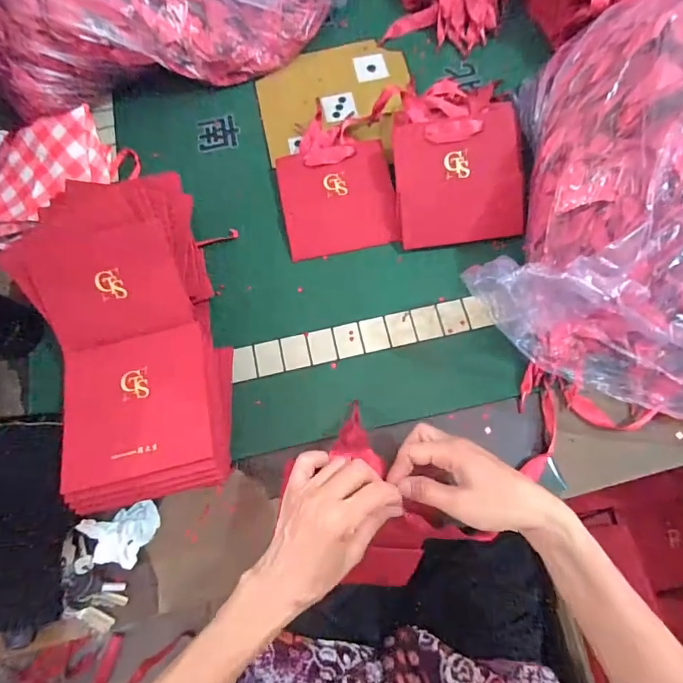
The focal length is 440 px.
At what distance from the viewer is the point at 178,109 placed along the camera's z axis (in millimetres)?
607

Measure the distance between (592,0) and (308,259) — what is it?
0.46m

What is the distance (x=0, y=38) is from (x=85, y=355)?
0.40 metres

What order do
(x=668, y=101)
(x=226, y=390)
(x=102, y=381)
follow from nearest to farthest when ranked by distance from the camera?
(x=668, y=101) → (x=102, y=381) → (x=226, y=390)

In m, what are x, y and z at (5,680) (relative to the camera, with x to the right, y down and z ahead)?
(-0.588, 0.594, 0.767)

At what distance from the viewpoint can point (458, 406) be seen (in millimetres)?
478

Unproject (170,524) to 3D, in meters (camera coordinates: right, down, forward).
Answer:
(-0.175, 0.187, 0.449)

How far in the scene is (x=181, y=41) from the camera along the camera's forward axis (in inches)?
21.89

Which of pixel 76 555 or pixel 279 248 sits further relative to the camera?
pixel 279 248

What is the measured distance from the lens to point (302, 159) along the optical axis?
0.55 meters

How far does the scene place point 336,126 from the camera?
569 mm

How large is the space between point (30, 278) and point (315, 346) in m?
0.29

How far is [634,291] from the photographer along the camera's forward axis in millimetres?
345

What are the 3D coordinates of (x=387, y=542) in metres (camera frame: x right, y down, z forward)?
(0.042, 0.186, 0.405)

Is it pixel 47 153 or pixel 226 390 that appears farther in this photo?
pixel 47 153

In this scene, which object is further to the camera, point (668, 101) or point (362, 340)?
point (362, 340)

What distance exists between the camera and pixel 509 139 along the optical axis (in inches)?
19.34

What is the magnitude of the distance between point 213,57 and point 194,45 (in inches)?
0.98

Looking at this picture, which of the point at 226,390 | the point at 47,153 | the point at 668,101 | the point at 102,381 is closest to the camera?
the point at 668,101

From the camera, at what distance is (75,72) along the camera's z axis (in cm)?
54.4

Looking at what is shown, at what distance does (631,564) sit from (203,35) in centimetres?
101.4

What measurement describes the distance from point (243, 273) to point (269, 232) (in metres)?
0.06

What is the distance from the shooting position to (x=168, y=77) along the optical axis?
622 mm
